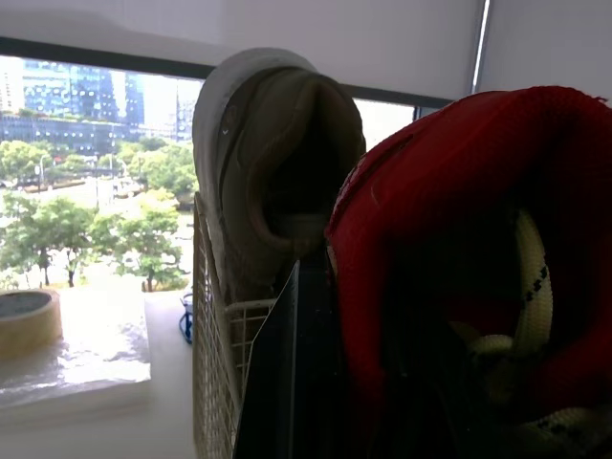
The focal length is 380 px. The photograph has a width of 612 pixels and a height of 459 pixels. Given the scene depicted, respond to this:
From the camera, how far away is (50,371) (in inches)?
16.26

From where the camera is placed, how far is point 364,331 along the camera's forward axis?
59 mm

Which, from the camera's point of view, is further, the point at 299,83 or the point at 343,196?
the point at 299,83

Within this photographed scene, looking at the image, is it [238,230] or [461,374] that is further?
[238,230]

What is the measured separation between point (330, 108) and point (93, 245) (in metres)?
0.825

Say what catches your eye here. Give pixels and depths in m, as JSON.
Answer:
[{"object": "beige shoe", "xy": [277, 163], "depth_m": 0.167}]

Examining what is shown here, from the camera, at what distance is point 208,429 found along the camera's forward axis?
259 mm

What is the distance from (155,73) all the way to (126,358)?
1.883ft

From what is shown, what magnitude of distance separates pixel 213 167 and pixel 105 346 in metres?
0.392

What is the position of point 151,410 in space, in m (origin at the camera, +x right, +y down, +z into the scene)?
(-0.155, 0.181, 0.373)

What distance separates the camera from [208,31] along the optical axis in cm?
76.3

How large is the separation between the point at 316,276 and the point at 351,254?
12mm

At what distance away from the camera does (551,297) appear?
0.198ft

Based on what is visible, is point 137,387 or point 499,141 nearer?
point 499,141

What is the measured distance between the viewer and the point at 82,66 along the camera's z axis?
28.92 inches

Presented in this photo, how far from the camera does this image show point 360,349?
0.058m

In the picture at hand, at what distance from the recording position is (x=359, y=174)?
0.073m

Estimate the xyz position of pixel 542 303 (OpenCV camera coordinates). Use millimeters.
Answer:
(38, 12, 60)
